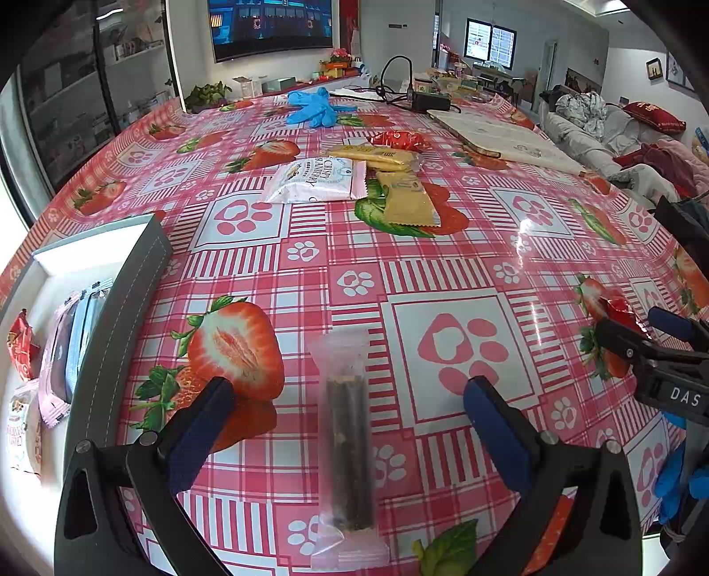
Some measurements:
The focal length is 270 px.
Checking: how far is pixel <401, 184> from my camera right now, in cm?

18.0cm

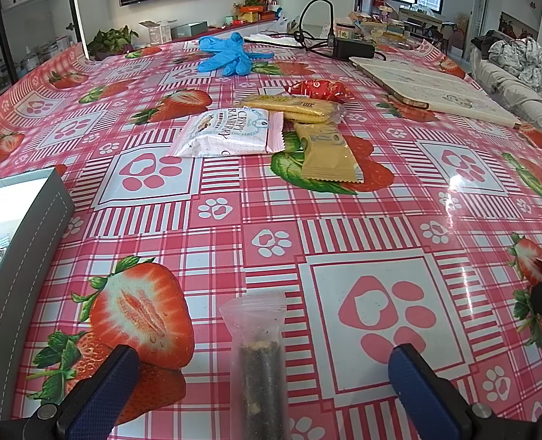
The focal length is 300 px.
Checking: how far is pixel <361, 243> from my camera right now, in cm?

14.7cm

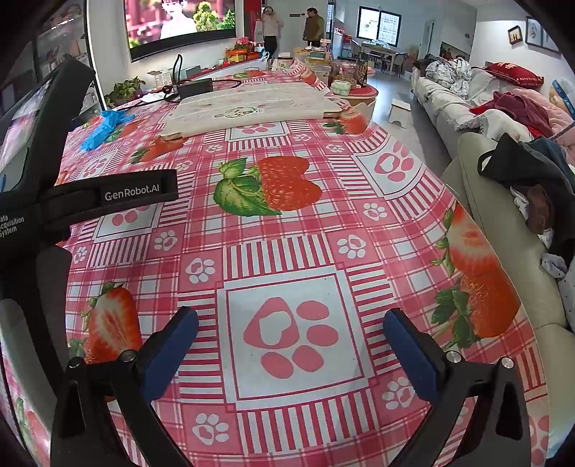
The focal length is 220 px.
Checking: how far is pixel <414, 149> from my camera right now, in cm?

135.5cm

